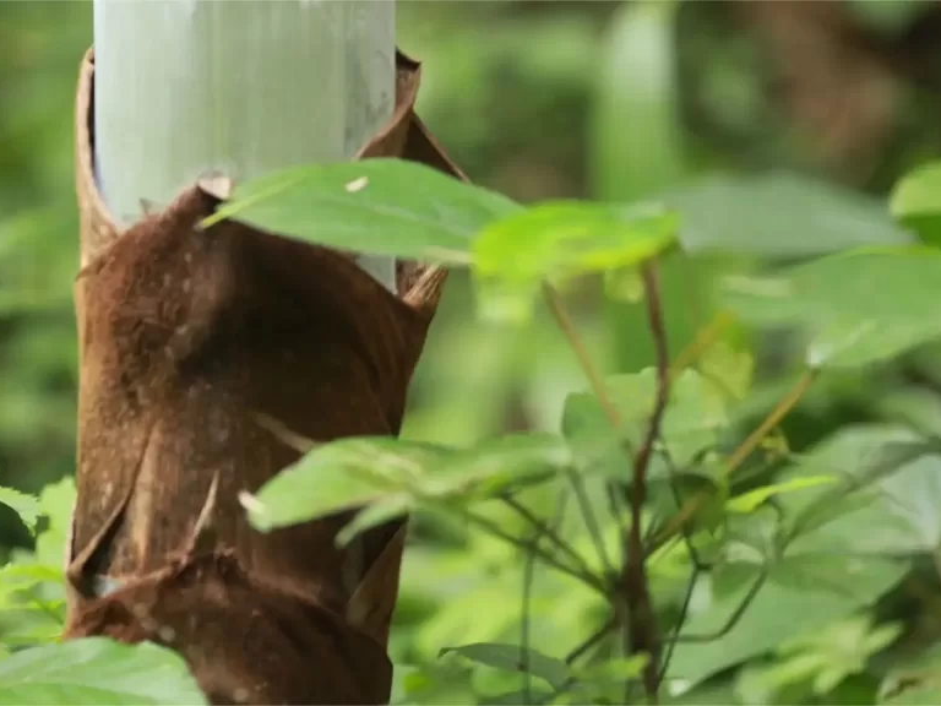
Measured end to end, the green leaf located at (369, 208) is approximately 10.5 centimetres.
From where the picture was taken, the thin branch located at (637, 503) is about 71.3 centimetres away.
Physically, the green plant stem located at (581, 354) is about 6.6 centimetres in length.
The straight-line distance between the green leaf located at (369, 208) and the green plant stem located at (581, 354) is 9.0 centimetres.
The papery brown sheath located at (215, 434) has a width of 11.7 centimetres.
